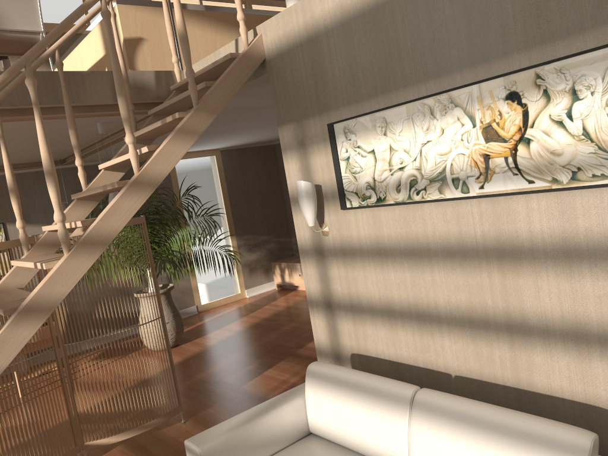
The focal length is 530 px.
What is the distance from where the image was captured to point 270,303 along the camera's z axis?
7.73 meters

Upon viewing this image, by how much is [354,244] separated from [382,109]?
0.79 meters

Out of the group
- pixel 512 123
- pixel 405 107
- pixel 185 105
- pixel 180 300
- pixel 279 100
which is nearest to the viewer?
pixel 512 123

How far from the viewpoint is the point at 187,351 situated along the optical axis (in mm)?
6010

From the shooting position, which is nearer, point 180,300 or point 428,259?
point 428,259

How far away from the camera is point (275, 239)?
884 cm

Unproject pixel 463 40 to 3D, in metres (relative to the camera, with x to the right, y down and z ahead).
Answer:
(0.67, -0.80, 2.23)

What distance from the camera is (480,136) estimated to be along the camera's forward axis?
2237mm

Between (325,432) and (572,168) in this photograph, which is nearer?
(572,168)

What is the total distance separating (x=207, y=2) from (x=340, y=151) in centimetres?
633

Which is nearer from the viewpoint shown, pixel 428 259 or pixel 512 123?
pixel 512 123

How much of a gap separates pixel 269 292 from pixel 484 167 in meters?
6.57

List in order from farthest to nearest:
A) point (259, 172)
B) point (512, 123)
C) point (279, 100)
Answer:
point (259, 172) → point (279, 100) → point (512, 123)

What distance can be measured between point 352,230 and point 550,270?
1.12 meters

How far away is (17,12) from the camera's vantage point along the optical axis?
4.06 meters

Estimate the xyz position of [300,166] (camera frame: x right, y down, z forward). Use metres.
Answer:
(-0.02, -0.38, 3.22)

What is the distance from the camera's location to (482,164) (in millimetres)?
2255

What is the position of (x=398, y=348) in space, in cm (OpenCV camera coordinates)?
(52, 66, 287)

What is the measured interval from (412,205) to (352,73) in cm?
76

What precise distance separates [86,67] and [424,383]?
4.92m

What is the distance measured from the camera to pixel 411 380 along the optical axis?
9.33 ft

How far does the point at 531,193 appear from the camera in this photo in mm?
2126

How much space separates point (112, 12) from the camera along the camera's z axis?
143 inches
